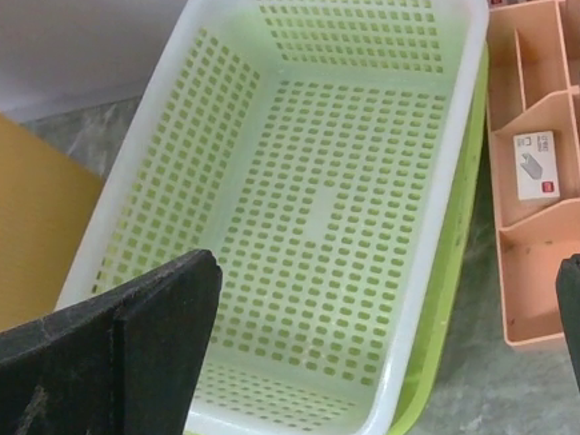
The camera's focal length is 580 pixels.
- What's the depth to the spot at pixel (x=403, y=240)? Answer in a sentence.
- Relative to the camera, the spot at pixel (x=403, y=240) sits at a depth of 47.0cm.
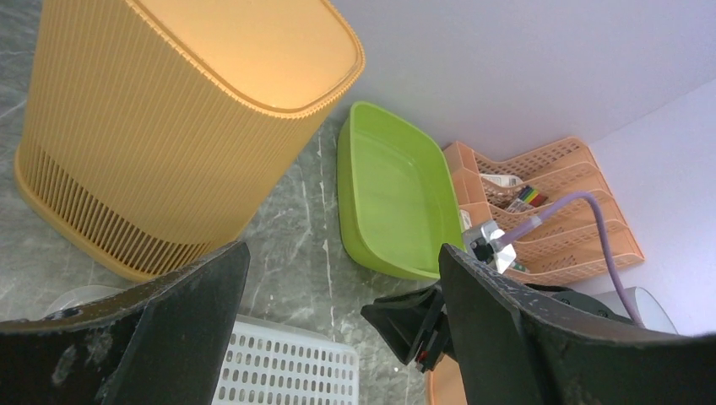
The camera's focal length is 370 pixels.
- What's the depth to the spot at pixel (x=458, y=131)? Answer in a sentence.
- Relative to the camera, the spot at pixel (x=458, y=131) sits at a depth of 88.9cm.
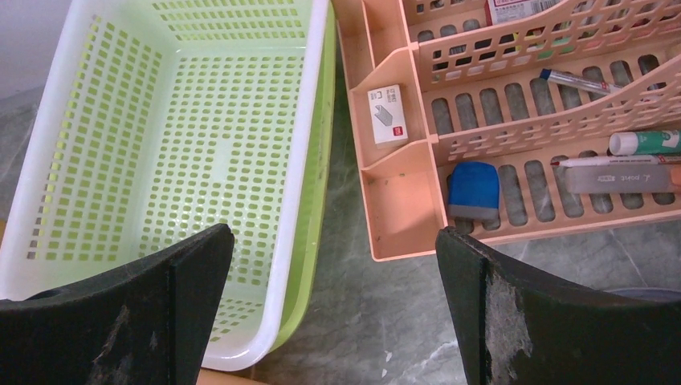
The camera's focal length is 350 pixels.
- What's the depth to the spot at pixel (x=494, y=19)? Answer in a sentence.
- Relative to the camera, the spot at pixel (x=494, y=19) sits at a depth of 34.3cm.
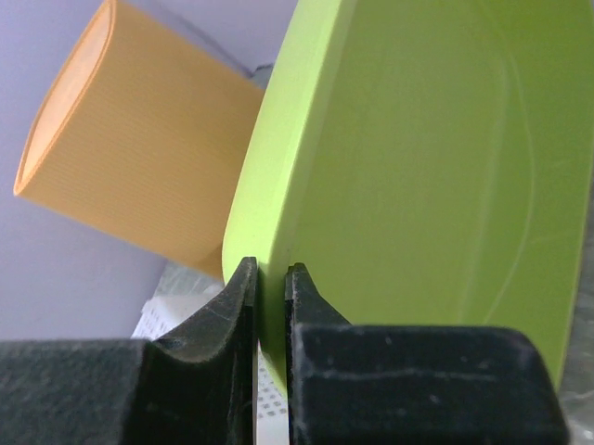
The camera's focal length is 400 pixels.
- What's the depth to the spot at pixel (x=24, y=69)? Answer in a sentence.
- Relative to the camera, the spot at pixel (x=24, y=69) sits at a depth of 60.1cm.
